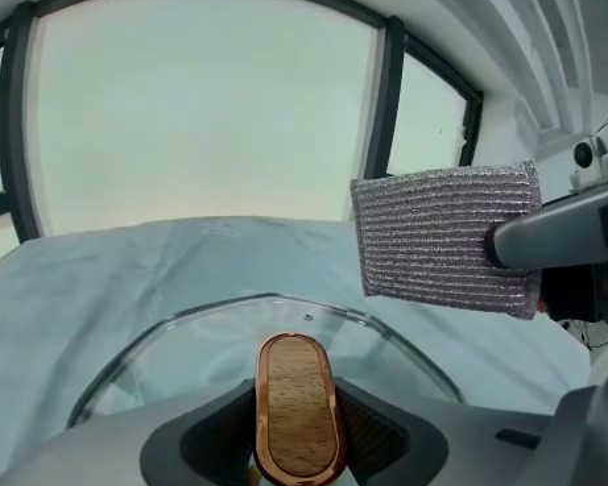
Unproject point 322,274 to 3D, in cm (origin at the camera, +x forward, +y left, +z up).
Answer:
(31.5, -3.0, -5.0)

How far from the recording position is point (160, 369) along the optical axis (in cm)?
12.3

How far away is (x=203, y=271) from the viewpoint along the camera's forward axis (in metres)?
0.276

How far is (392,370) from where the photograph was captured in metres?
0.158

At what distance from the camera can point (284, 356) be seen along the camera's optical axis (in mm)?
91

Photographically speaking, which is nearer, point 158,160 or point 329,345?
point 329,345

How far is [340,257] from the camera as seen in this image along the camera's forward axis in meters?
0.385

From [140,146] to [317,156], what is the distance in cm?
77.1

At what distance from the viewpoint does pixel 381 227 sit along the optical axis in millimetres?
135

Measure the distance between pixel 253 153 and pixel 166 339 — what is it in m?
0.848

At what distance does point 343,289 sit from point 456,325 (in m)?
0.176

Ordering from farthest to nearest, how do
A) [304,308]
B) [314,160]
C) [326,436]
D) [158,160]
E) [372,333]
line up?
[314,160] → [158,160] → [304,308] → [372,333] → [326,436]

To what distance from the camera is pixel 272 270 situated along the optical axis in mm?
305

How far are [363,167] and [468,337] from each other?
0.974 meters

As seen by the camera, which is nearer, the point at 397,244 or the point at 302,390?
the point at 302,390

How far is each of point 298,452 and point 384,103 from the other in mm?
1191

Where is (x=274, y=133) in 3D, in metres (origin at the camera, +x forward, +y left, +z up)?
(0.842, 0.122, 0.484)

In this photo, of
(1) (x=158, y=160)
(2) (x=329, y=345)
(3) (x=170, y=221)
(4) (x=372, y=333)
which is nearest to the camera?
(2) (x=329, y=345)

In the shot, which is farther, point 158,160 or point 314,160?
point 314,160

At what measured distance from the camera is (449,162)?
1.249 m

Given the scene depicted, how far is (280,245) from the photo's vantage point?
402 mm

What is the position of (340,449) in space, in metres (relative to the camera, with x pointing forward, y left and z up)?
(0.055, -0.017, -0.083)

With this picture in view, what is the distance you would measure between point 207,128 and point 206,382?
35.35 inches
